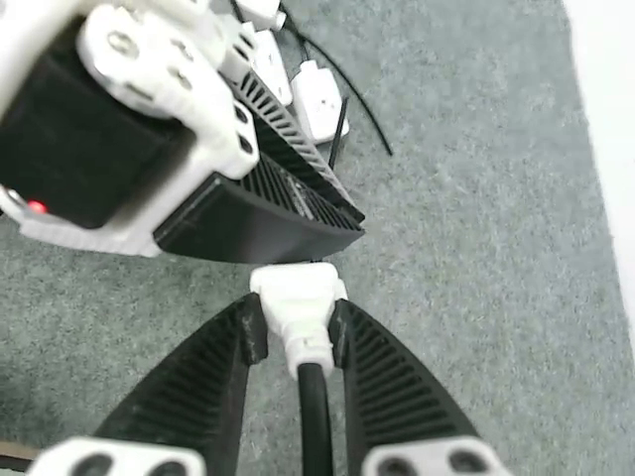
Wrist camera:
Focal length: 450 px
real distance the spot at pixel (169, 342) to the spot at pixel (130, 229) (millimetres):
201
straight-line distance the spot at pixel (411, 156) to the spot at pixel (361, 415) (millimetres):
304
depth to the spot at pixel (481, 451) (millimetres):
75
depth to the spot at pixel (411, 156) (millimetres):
369
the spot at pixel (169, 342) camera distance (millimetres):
286
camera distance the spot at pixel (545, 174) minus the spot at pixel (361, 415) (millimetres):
339
